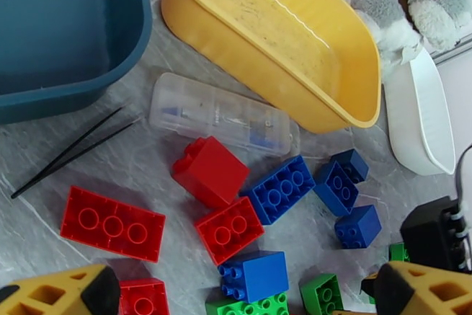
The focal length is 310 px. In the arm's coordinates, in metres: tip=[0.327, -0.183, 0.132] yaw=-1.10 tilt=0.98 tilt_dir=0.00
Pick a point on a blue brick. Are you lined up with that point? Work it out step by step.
Blue brick: pixel (254, 276)
Going straight down, the gripper lands at: (157, 261)
Gap right in the image ≈ 0.067 m
Gap up in the image ≈ -0.011 m
Image right, in the arm's axes = (cos(yaw), sin(yaw)) = (cos(-1.10), sin(-1.10)) = (0.454, -0.891)
Image up, in the arm's axes = (-sin(yaw), cos(yaw)) = (0.891, 0.454)
Move = gap right * image right + gap up * image up = 0.067 * (0.454, -0.891) + (-0.011) * (0.891, 0.454) = (0.021, -0.065) m
Target = tip + move = (0.327, -0.183) + (0.021, -0.065) = (0.348, -0.248) m
Distance to move = sqrt(0.021^2 + (-0.065)^2) = 0.068 m
Lined up (within 0.02 m)? 0.068 >= 0.02, so no
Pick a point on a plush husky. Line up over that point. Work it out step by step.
Plush husky: pixel (428, 3)
Going straight down, the gripper lands at: (157, 261)
Gap right in the image ≈ 0.233 m
Gap up in the image ≈ 0.256 m
Image right, in the arm's axes = (cos(yaw), sin(yaw)) = (cos(-1.10), sin(-1.10)) = (0.454, -0.891)
Image up, in the arm's axes = (-sin(yaw), cos(yaw)) = (0.891, 0.454)
Move = gap right * image right + gap up * image up = 0.233 * (0.454, -0.891) + 0.256 * (0.891, 0.454) = (0.334, -0.091) m
Target = tip + move = (0.327, -0.183) + (0.334, -0.091) = (0.661, -0.274) m
Distance to move = sqrt(0.334^2 + (-0.091)^2) = 0.346 m
Lined up before the move (within 0.02 m)? 0.346 >= 0.02, so no
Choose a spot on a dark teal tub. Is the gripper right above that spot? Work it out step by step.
Dark teal tub: pixel (60, 9)
Going straight down, the gripper lands at: (157, 261)
Gap right in the image ≈ -0.102 m
Gap up in the image ≈ 0.172 m
Image right, in the arm's axes = (cos(yaw), sin(yaw)) = (cos(-1.10), sin(-1.10)) = (0.454, -0.891)
Image up, in the arm's axes = (-sin(yaw), cos(yaw)) = (0.891, 0.454)
Move = gap right * image right + gap up * image up = -0.102 * (0.454, -0.891) + 0.172 * (0.891, 0.454) = (0.107, 0.169) m
Target = tip + move = (0.327, -0.183) + (0.107, 0.169) = (0.434, -0.014) m
Distance to move = sqrt(0.107^2 + 0.169^2) = 0.200 m
Lined up (within 0.02 m)? 0.200 >= 0.02, so no
